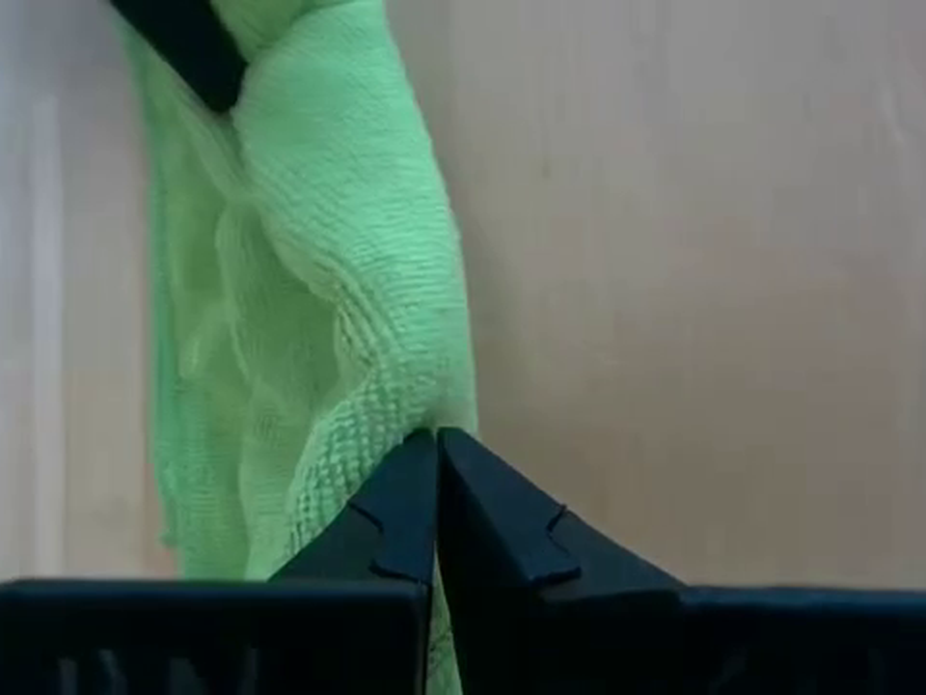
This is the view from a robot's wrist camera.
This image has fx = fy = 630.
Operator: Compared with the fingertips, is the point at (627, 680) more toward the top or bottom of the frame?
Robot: bottom
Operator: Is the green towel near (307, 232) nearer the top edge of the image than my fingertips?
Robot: yes
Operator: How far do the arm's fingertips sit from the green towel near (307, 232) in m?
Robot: 0.05 meters
